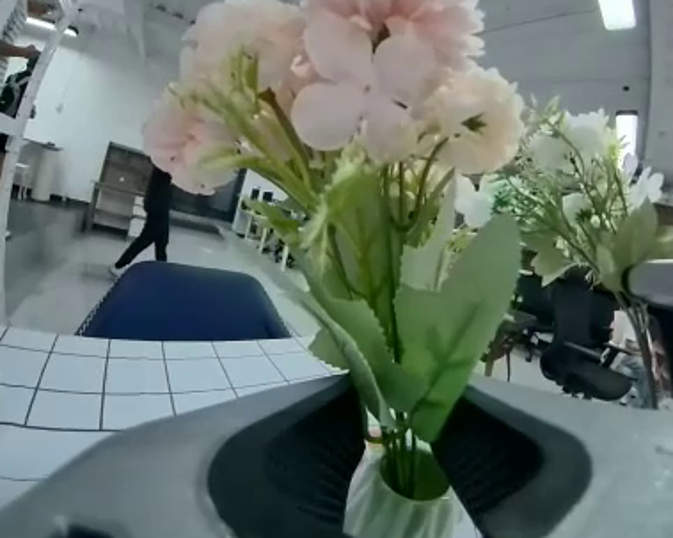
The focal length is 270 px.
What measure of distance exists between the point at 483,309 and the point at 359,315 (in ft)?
0.131

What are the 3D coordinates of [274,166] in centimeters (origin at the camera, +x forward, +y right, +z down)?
(10.0, -2.5, -3.9)

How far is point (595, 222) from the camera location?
166mm

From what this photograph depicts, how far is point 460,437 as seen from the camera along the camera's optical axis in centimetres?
8.1

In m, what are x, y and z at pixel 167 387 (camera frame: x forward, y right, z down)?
(0.281, -0.192, 0.134)

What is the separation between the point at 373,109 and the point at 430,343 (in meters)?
0.082

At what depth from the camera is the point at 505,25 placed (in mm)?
1365

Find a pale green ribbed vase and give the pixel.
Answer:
(405, 530)

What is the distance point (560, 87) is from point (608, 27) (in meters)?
1.289

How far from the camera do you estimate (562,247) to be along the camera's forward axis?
0.190m

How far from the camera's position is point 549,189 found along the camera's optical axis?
18.6 centimetres

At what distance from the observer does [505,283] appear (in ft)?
0.231

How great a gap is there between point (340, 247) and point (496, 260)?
5.5 cm

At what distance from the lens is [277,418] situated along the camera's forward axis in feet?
0.248

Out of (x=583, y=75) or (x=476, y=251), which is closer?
(x=476, y=251)

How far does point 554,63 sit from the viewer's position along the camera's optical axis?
1.459m

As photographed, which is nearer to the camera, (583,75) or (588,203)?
(588,203)

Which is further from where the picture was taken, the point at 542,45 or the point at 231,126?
the point at 542,45
